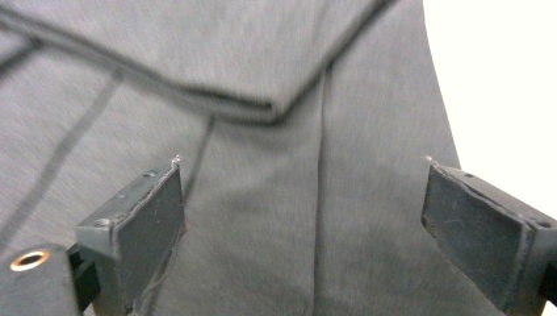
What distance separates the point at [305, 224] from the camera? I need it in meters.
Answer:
About 0.140 meters
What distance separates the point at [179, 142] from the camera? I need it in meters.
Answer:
About 0.162 meters
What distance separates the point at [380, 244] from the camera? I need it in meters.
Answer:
About 0.133 meters
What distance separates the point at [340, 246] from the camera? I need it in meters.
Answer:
About 0.133 meters
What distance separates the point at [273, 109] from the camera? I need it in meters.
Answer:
About 0.167 meters
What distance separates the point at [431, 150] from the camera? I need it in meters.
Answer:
About 0.153 meters
